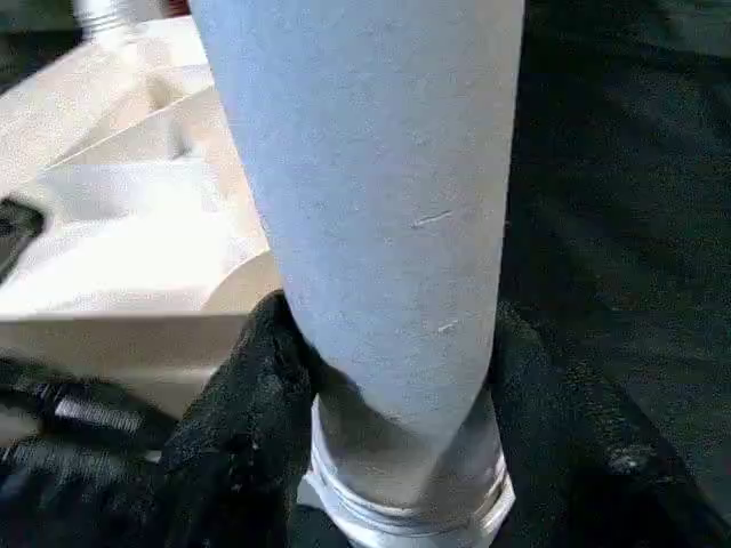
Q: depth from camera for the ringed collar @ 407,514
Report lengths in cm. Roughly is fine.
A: 11 centimeters
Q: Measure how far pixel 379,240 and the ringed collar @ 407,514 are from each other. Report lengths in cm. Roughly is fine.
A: 8 centimeters
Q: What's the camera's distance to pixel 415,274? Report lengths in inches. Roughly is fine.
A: 3 inches
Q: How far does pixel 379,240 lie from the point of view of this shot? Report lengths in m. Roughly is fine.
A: 0.07 meters
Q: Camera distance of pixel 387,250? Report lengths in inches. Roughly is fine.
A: 3 inches
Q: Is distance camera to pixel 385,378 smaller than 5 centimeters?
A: no
